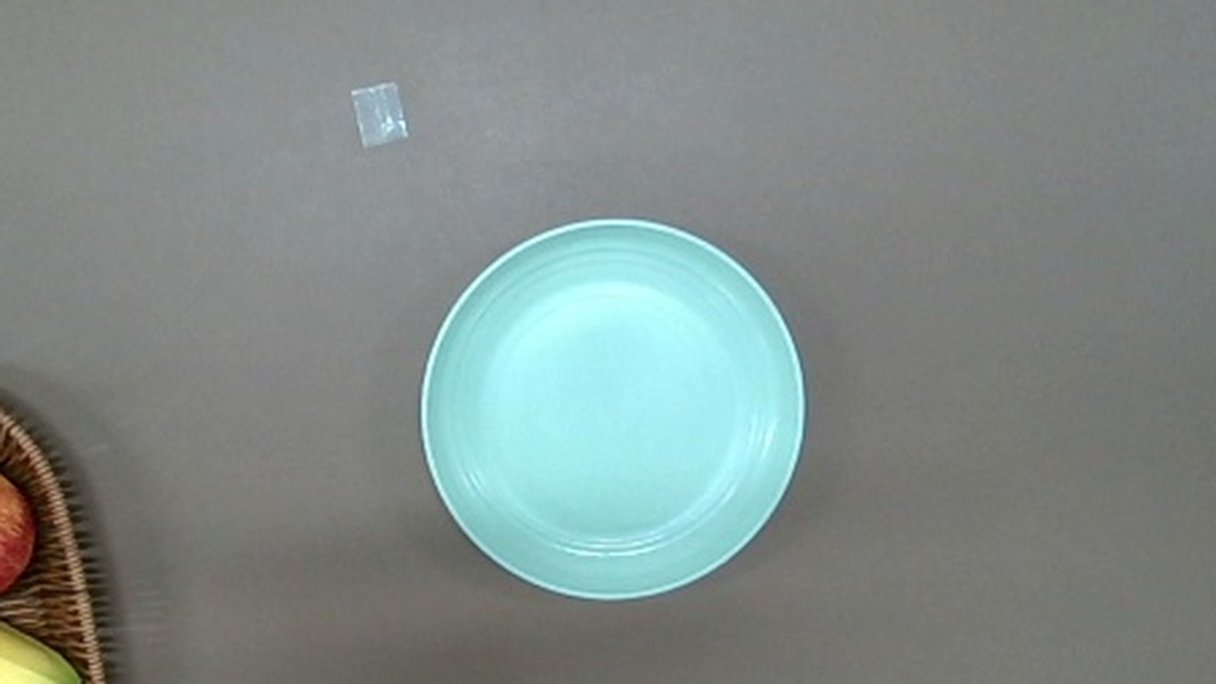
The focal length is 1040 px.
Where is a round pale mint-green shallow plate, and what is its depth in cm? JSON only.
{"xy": [616, 374], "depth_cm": 55.6}
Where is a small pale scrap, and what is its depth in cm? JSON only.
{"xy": [382, 122], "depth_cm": 54.7}
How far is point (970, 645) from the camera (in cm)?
57.2
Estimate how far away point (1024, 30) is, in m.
0.53
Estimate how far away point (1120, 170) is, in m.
0.54
